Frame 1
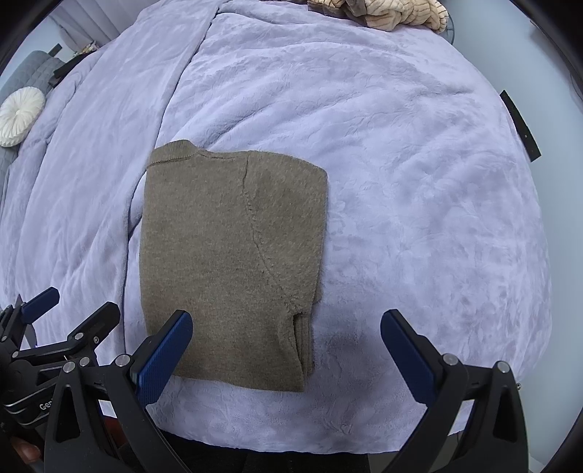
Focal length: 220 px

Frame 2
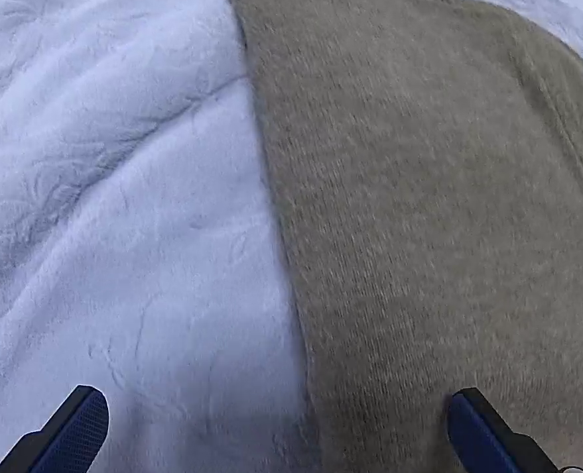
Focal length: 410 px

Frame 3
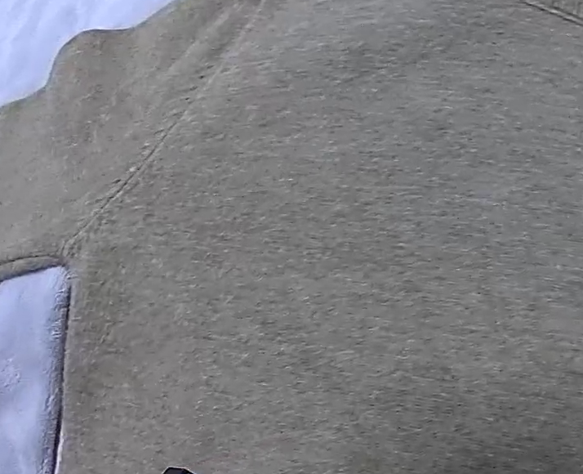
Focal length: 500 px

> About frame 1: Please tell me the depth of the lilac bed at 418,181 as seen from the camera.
around 24.9cm
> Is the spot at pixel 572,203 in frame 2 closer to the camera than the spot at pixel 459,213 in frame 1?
yes
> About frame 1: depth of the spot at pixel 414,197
around 25.0cm
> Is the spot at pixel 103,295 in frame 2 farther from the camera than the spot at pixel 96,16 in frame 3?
no
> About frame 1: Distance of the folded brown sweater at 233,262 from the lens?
around 22.3cm
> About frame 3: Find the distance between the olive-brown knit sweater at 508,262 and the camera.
around 14.6cm
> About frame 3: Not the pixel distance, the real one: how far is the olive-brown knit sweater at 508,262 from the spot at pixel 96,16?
around 30.7cm
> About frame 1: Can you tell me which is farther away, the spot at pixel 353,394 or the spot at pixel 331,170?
the spot at pixel 331,170
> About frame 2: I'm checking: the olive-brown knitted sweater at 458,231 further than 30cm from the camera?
no
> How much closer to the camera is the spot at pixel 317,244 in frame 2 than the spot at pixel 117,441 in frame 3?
5.4cm
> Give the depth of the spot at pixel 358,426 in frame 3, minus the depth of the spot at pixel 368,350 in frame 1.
-7.0cm
